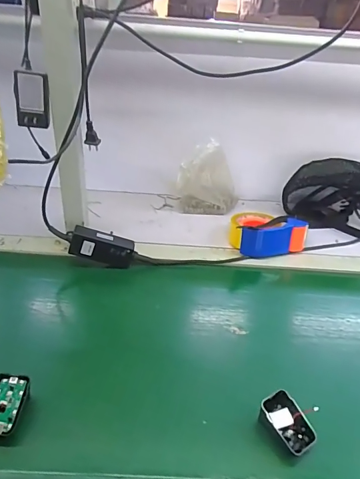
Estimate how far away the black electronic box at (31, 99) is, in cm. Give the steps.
Edges: (31, 70), (33, 128)
True size ~ 8.9 cm
Size in pixels = sqrt((33 - 31)**2 + (128 - 70)**2) = 58 px
Focal length ~ 380 px
Depth = focal length * true size / size in pixels = 380 * 8.9 / 58 = 58.3 cm
